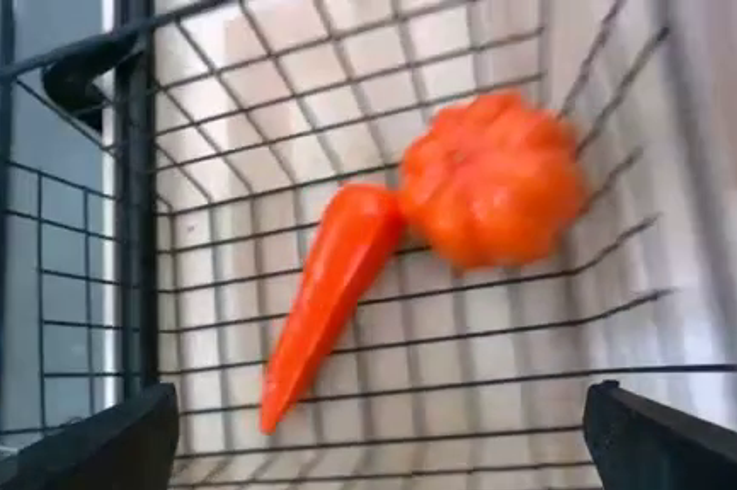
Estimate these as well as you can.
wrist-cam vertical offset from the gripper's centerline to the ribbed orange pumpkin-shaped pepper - Up 1.2 in
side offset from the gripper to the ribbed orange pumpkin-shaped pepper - Right 2.3 in
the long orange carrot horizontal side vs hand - Left
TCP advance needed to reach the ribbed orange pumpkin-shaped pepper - 5.7 in
